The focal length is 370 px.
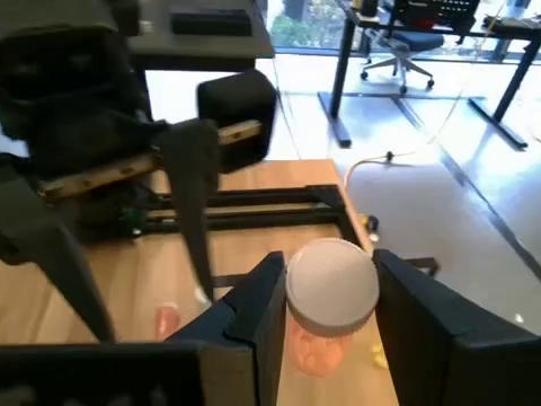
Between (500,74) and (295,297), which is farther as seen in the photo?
(500,74)

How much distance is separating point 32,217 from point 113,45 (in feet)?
0.259

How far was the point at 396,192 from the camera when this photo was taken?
6.826 feet

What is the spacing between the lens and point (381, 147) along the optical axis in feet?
7.933

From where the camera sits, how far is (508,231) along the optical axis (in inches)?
74.12

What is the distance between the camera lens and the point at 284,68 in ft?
10.675

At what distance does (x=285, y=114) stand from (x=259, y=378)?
2.672 metres

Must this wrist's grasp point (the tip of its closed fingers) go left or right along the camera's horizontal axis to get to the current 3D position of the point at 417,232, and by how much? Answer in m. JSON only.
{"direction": "right", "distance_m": 0.748}

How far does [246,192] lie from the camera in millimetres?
630

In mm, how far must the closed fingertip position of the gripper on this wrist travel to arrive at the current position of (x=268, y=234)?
475

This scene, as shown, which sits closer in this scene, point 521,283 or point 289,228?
point 289,228

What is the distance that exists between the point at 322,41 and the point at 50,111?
3637 millimetres

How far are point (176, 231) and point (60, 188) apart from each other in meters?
0.406

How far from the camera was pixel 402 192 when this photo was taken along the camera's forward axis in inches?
82.09

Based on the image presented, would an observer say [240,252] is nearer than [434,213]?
Yes

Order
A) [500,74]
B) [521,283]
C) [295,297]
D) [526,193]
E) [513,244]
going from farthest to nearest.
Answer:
[500,74]
[526,193]
[513,244]
[521,283]
[295,297]

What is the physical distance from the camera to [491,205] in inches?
80.29

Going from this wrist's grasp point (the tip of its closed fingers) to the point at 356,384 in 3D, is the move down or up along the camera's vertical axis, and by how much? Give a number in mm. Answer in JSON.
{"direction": "down", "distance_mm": 118}

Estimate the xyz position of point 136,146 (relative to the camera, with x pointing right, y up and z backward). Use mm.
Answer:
(-66, 28, -186)

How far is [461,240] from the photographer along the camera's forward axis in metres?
1.817

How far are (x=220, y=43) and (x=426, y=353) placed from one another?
33.53 inches

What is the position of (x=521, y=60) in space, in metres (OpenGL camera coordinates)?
(1.829, 1.041, -2.509)

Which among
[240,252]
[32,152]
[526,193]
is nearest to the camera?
[32,152]

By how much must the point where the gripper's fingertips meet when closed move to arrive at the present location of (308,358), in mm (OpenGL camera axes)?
(-5, -39, -26)

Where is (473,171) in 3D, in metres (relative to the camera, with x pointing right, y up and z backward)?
(1.333, 0.203, -2.288)

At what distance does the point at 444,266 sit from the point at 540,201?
98.6 cm

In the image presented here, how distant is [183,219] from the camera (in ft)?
0.557
